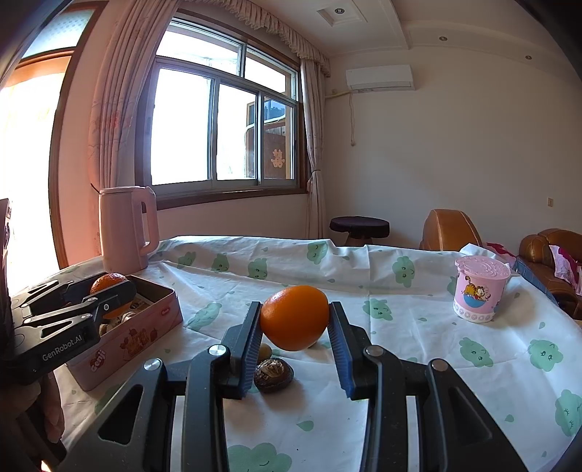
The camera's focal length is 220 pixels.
**Question:** Find the distance between point (393, 228) and the camera. In mm, please. Tell me briefly.
**Answer:** Approximately 2299 millimetres.

**Question:** Determine the distance from the smooth orange seen at (294, 322) to point (139, 294). In mm, please. Tell me briefly.
**Answer:** 370 millimetres or so.

**Question:** quick q: point (252, 123) under 3000 millimetres from the cam? Return a boolean.
**Answer:** True

**Question:** Is point (139, 294) nearer to the point the photo was taken from than the smooth orange seen at (294, 322)? Return a boolean.
**Answer:** False

**Question:** Depth of point (453, 127) from the viewer (mm)? Tell me briefly.
**Answer:** About 1632 millimetres.

**Question:** What is the distance between the camera and point (204, 263) (mm)? Tell me briefly.
**Answer:** About 483 millimetres from the camera.

**Question:** Compared with point (300, 78), is point (377, 304) farther from the camera? Return a boolean.
**Answer:** False

